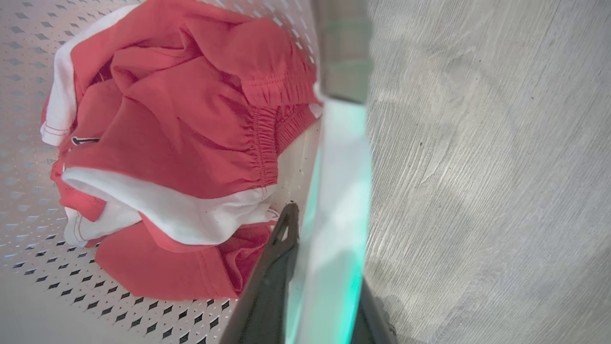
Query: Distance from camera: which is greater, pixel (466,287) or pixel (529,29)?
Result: pixel (466,287)
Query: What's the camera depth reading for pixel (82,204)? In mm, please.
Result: 172
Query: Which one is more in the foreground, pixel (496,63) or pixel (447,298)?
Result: pixel (496,63)
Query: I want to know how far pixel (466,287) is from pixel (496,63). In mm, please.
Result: 314
